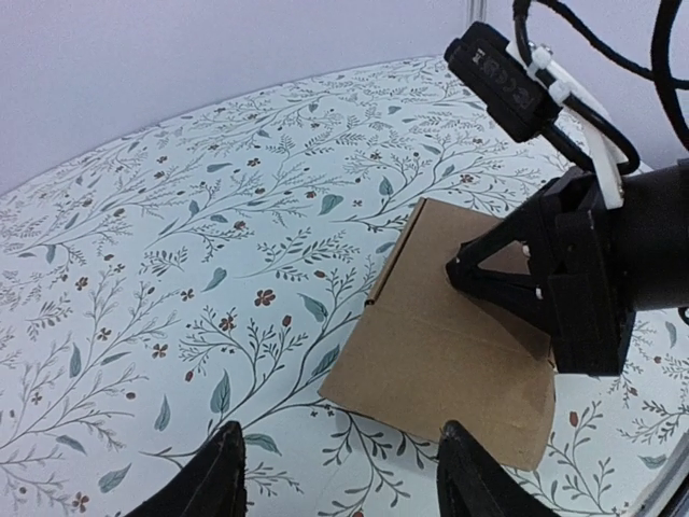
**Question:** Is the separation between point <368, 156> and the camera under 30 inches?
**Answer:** yes

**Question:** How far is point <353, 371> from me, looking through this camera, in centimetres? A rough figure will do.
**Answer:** 18

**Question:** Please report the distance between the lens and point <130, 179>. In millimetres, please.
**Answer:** 422

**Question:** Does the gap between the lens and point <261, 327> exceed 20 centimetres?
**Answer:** yes

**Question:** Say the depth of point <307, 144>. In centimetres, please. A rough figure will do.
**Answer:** 44

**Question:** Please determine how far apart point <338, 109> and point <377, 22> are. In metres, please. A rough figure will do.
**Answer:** 0.25

